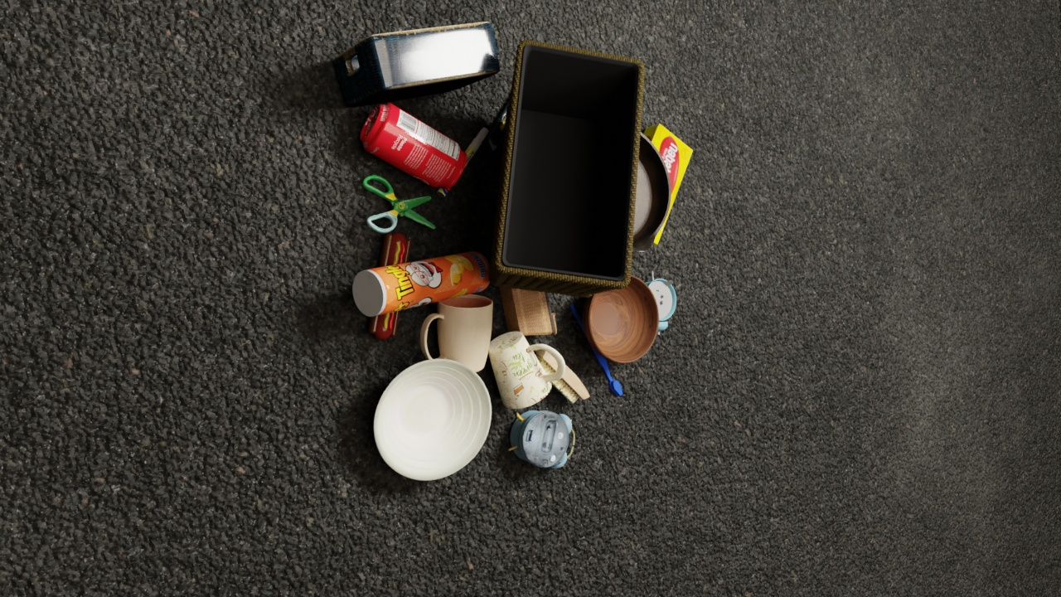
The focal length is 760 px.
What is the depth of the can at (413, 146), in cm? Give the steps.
Edge pixels: (366, 119), (461, 175)
Physical size parallel to the image plane ≈ 15.7 cm
Size in the image = √((461 − 366)² + (175 − 119)²) = 110 px
Depth = focal length × physical size / size in the image = 760 × 15.7 / 110 = 108.5 cm
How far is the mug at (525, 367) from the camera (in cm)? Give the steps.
Edge pixels: (517, 331), (517, 410)
Physical size parallel to the image plane ≈ 12.0 cm
Size in the image = 410 − 331 = 79 px
Depth = focal length × physical size / size in the image = 760 × 12.0 / 79 = 115.4 cm
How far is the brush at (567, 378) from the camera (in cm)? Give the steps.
Edge pixels: (536, 343), (583, 400)
Physical size parallel to the image plane ≈ 11.9 cm
Size in the image = √((583 − 536)² + (400 − 343)²) = 74 px
Depth = focal length × physical size / size in the image = 760 × 11.9 / 74 = 122.2 cm
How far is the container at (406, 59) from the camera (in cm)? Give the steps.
Edge pixels: (335, 76), (496, 47)
Physical size parallel to the image plane ≈ 22.6 cm
Size in the image = √((496 − 335)² + (76 − 47)²) = 164 px
Depth = focal length × physical size / size in the image = 760 × 22.6 / 164 = 104.7 cm
